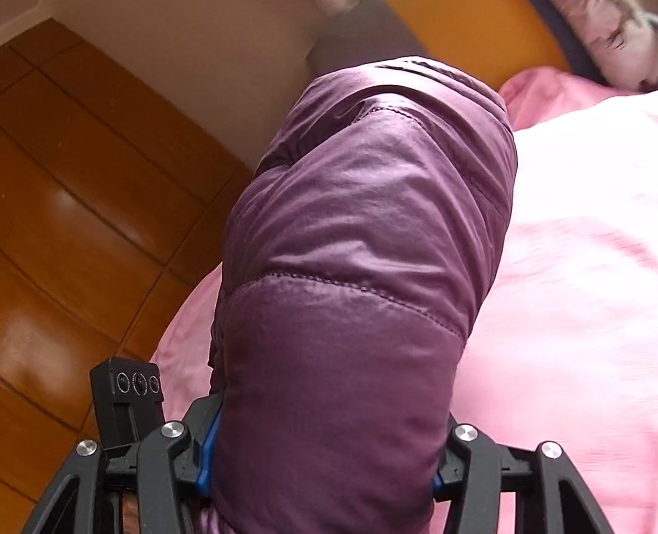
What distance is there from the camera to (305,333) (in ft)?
0.246

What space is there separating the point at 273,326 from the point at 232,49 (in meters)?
1.534

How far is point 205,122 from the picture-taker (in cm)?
151.6

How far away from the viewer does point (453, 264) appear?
86 millimetres

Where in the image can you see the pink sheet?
[607,262]

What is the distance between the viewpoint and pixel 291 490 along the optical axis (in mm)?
62

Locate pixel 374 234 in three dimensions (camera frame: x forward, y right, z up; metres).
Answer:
(0.081, 0.012, 0.009)

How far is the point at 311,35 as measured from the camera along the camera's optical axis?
1007mm

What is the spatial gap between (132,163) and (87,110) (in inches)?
18.61

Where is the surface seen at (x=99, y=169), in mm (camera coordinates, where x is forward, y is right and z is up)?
(1131, -1092, 503)

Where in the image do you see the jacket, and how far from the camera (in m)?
(357, 262), 0.079 m

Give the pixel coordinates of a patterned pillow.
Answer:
(612, 17)

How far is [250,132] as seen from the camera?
1.514 metres

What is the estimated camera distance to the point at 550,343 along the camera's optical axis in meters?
0.163

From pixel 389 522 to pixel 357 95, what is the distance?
147 mm

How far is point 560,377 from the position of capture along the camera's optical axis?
0.145m

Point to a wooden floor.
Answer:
(17, 222)

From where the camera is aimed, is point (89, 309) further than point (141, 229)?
No

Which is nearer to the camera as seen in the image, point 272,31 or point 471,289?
point 471,289

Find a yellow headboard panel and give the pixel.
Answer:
[467,22]

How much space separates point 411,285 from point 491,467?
0.054m

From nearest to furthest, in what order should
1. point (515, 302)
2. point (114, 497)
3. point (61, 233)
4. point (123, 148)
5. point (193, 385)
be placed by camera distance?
point (114, 497)
point (515, 302)
point (193, 385)
point (61, 233)
point (123, 148)
